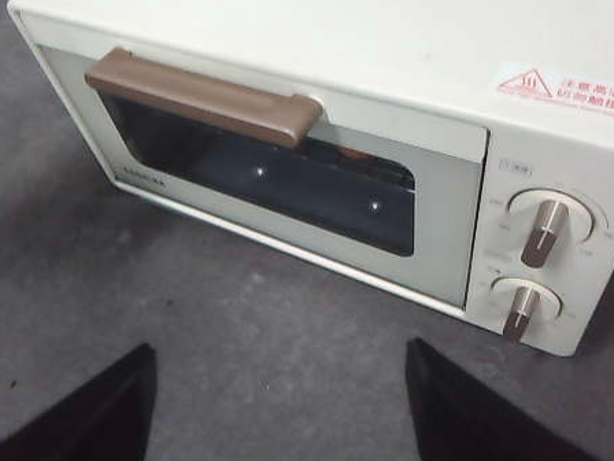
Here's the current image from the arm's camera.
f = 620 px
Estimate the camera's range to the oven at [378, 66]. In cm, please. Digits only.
28.5

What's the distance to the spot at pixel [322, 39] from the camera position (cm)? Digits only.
30.2

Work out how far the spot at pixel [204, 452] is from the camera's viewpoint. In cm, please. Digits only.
39.4

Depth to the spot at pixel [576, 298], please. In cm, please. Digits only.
32.2

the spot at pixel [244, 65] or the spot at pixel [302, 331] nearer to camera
spot at pixel [244, 65]

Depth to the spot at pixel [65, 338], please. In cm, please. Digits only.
45.3

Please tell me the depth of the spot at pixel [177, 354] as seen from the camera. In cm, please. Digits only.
43.5

